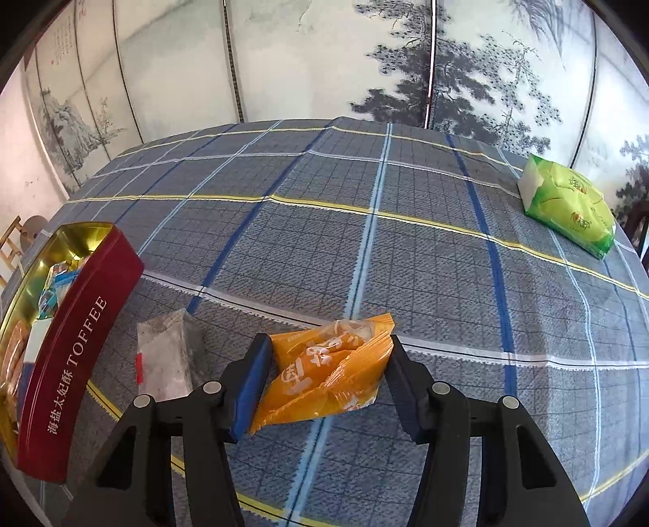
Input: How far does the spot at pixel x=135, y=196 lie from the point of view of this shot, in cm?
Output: 27.3 centimeters.
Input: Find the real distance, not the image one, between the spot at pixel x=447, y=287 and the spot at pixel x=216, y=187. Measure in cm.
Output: 25.0 centimeters.
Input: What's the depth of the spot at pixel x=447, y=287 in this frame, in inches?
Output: 6.0 inches.
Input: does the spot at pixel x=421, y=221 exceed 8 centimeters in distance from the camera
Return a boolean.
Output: True
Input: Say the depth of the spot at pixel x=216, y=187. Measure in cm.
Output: 25.1 centimeters.
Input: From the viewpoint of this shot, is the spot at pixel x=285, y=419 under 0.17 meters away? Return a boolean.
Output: True
